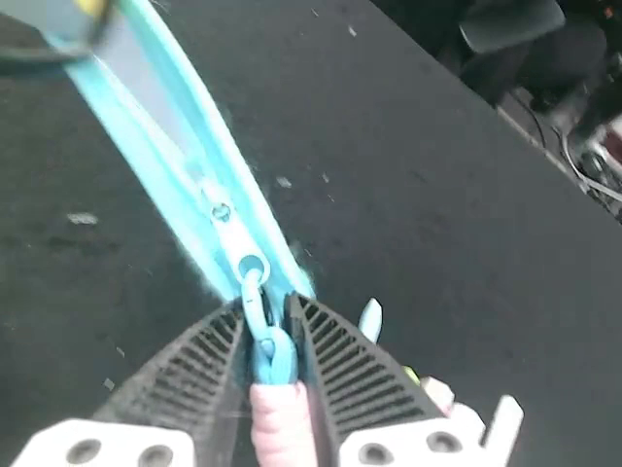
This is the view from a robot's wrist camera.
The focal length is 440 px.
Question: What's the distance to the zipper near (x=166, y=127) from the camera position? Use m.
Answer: 0.141 m

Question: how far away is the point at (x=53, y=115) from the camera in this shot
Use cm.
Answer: 32.2 cm

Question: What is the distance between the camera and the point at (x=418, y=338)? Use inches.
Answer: 12.7 in

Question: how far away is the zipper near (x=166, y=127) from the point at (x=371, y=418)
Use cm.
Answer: 10.7 cm

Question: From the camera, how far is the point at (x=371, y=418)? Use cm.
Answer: 8.0 cm

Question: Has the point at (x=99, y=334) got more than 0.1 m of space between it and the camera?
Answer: yep

